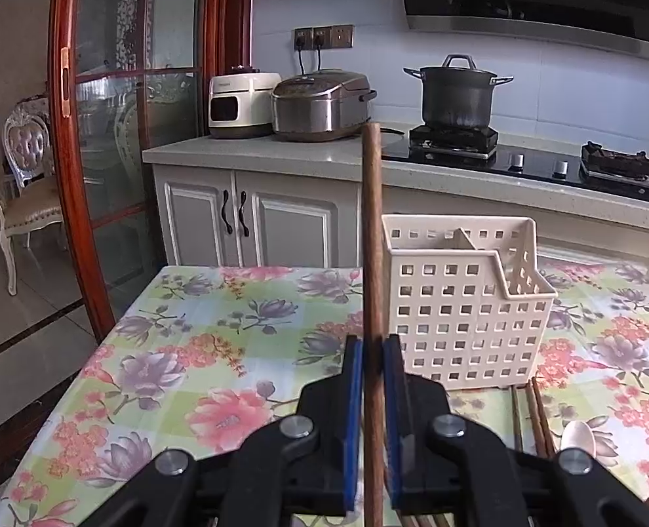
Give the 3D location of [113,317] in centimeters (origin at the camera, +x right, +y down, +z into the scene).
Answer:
(-80.3, 20.7, 137.9)

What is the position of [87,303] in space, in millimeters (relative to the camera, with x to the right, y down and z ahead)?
(-864, 150, 1283)

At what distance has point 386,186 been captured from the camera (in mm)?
867

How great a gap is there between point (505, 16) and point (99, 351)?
127.0 centimetres

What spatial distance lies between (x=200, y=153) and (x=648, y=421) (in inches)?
45.90

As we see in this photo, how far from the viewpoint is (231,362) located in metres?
0.408

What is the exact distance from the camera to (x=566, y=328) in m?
0.432

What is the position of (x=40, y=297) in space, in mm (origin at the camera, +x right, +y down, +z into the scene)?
(-1713, 218, 1981)

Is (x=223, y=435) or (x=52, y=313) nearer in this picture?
(x=223, y=435)

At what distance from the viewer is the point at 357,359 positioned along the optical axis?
0.110 metres

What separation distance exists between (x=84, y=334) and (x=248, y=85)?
137.3 cm

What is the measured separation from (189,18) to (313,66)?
58.6 cm

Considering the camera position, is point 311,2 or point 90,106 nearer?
point 90,106

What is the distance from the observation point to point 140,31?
121.0 cm

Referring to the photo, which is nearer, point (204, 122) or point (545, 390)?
point (545, 390)

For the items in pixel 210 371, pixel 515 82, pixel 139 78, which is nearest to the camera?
pixel 210 371

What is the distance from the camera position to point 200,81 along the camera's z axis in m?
1.536

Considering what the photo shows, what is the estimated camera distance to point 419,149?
98.6cm

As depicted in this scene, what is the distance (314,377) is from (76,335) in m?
1.776

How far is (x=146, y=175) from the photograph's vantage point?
1.460 metres

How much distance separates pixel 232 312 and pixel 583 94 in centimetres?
122.0

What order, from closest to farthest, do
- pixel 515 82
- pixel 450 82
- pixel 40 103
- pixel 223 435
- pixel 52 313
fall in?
pixel 223 435
pixel 450 82
pixel 515 82
pixel 52 313
pixel 40 103

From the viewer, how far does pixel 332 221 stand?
0.978 metres
